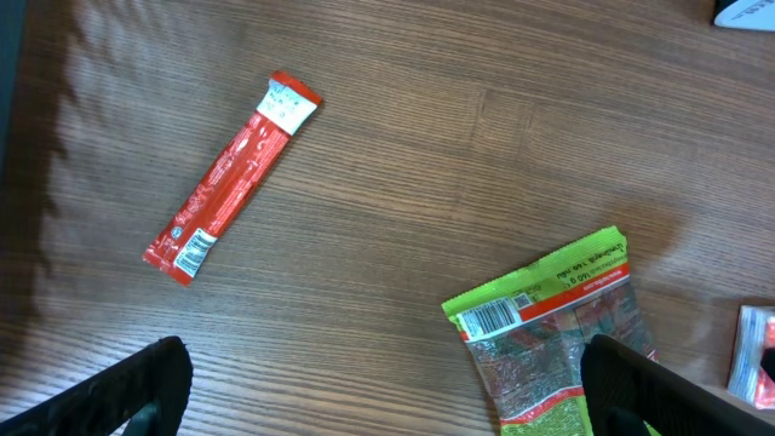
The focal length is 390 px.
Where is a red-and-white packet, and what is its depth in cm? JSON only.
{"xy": [176, 253], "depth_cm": 25.4}
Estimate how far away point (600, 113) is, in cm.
28.1
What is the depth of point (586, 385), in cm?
9.4
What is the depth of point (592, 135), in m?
0.283
